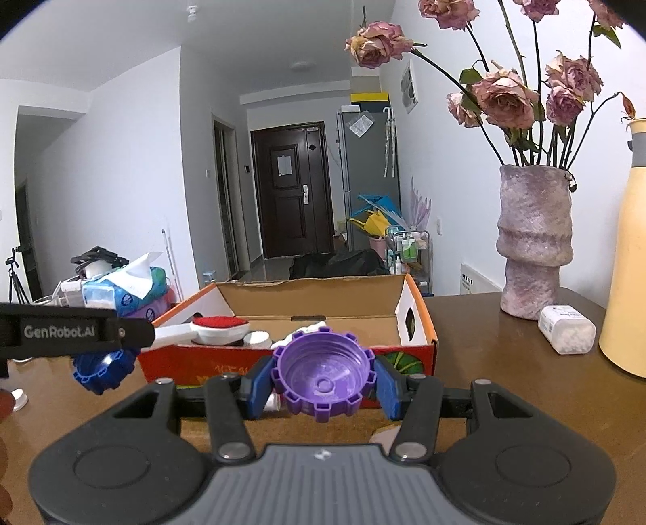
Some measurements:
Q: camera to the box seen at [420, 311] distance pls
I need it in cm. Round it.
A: I'd say 32 cm.
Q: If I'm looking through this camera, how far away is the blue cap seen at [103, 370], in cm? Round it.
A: Depth: 14 cm.
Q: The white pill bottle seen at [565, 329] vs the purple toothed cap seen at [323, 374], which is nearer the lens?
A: That would be the purple toothed cap.
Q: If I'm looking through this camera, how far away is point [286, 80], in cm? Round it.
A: Close to 352 cm.
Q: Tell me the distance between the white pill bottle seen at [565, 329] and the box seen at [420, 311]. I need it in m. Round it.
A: Straight line: 0.21 m.
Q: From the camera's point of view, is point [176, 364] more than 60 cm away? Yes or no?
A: No
